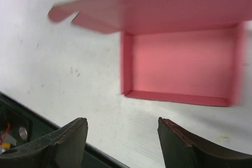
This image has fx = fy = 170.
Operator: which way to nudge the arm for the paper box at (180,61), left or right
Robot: Right
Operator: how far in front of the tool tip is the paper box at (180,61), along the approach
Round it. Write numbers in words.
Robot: Eight centimetres
